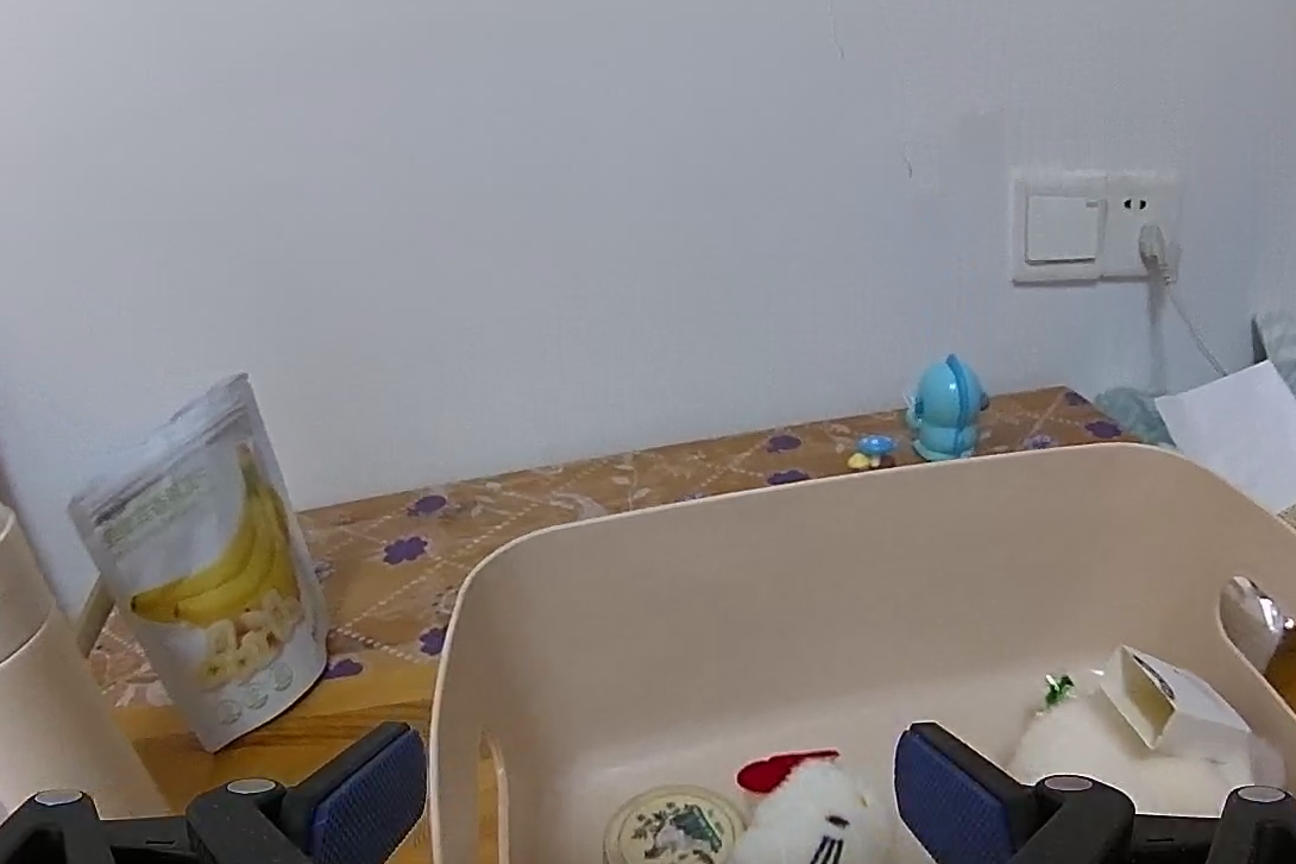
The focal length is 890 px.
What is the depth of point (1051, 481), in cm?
33.6
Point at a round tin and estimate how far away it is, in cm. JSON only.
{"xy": [674, 825], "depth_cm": 31.2}
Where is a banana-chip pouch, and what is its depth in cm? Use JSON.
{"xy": [214, 555], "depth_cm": 38.1}
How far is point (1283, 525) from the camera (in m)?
0.27
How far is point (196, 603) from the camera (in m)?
0.38
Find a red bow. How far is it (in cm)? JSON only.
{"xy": [778, 773], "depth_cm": 30.1}
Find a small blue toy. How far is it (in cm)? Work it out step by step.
Position in the image: (948, 395)
Edges: (908, 400), (979, 417)
Size in pixels = sqrt((979 - 908)^2 + (417 - 400)^2) = 73 px
Real size: about 4.8 cm
Depth = focal length * real size / size in pixels = 890 * 4.8 / 73 = 58.5 cm
